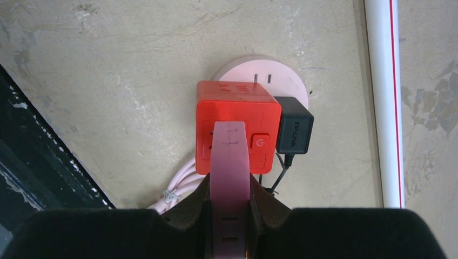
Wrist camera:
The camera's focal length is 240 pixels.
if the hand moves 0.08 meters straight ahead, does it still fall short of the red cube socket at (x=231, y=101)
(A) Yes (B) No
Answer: (B)
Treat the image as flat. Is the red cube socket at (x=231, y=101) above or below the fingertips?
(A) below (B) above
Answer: (B)
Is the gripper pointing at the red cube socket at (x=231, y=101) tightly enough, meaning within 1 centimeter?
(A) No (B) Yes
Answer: (A)
